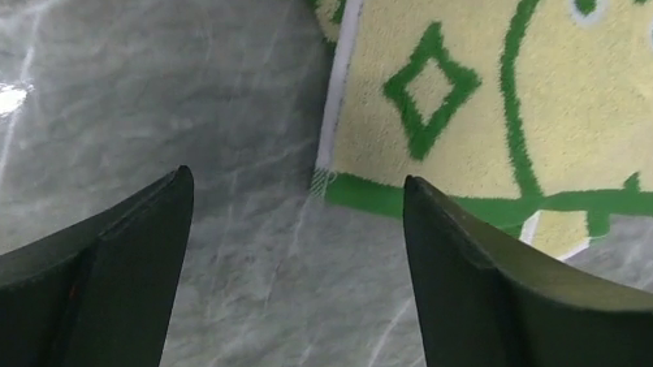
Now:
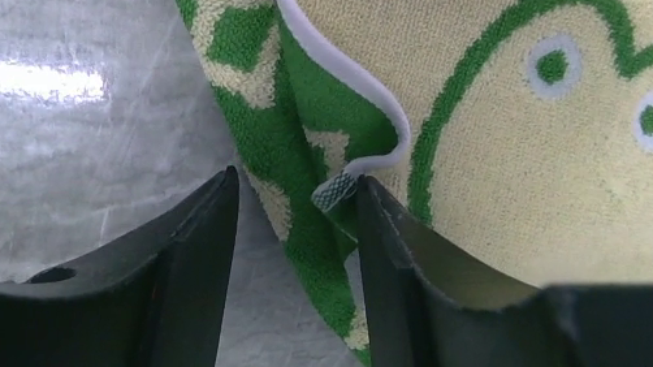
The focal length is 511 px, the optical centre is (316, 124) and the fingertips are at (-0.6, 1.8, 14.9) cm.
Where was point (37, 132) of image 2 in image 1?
[180, 108]
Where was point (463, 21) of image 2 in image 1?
out of view
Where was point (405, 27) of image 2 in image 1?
out of view
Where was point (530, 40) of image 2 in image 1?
out of view
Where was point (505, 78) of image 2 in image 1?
[554, 14]
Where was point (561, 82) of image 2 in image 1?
[594, 12]
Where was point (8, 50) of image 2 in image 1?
[158, 39]
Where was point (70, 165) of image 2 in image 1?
[207, 136]
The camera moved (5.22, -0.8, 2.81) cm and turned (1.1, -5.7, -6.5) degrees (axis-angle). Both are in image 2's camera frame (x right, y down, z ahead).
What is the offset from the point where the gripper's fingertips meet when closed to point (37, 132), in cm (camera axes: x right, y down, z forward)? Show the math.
Same point in image 1: (180, 108)
Lens distortion: small
With the camera's turn undone = (180, 108) rotated by (-1.1, 5.7, 6.5) degrees = (235, 106)
Disparity in x = 235 - 37 = 198 px
Pixels from centre = 235 - 316 = -81 px
Depth = (focal length · move right - pixels from centre · move ahead) / disparity = (511 · 5.22 - (-81) · 2.81) / 198 = (2667.42 - (-227.61)) / 198 = 2895.03 / 198 = 14.6 cm
Right of the camera = (x - centre x) · depth / focal length = (37 - 316) · 14.6 / 511 = -8.0 cm
Down from the camera = (y - centre y) · depth / focal length = (132 - 124) · 14.6 / 511 = 0.2 cm
From the fingertips = (right, down, depth) - fingertips = (-8.0, 0.2, 14.6) - (-0.6, 1.8, 14.9) = (-7.4, -1.6, -0.3) cm
Is that point where the fingertips would close? no
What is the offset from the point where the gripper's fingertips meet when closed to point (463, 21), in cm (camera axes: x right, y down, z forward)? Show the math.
Same point in image 1: out of view, so can't triangulate
Depth ≈ 14.5 cm
Right of the camera = (x - centre x) · depth / focal length = (463 - 316) · 14.5 / 511 = 4.2 cm
Down from the camera = (y - centre y) · depth / focal length = (21 - 124) · 14.5 / 511 = -2.9 cm
From the fingertips = (right, down, depth) - fingertips = (4.2, -2.9, 14.5) - (-0.6, 1.8, 14.9) = (4.8, -4.7, -0.4) cm
Is that point where the fingertips would close? no
